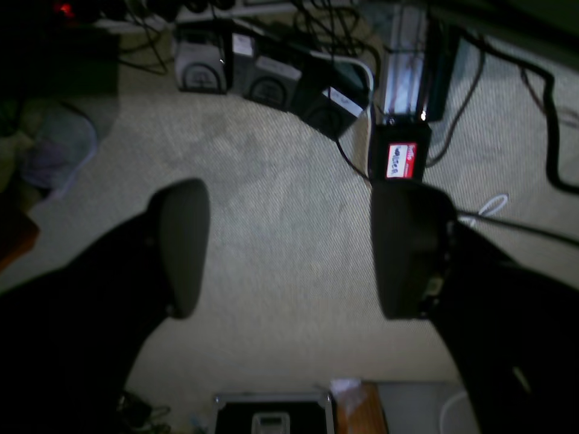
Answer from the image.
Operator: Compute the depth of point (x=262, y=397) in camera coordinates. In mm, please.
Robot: That's 1601 mm.
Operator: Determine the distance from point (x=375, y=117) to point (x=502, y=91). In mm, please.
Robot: Around 328 mm, point to point.
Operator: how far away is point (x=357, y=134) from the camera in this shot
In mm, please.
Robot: Close to 768 mm.
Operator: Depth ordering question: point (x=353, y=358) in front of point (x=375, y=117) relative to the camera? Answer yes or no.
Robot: No
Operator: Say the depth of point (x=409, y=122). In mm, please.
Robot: 613 mm from the camera.
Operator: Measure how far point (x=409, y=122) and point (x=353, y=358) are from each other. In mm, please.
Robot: They're about 1059 mm apart.
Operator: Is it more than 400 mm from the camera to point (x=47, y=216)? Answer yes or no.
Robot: Yes
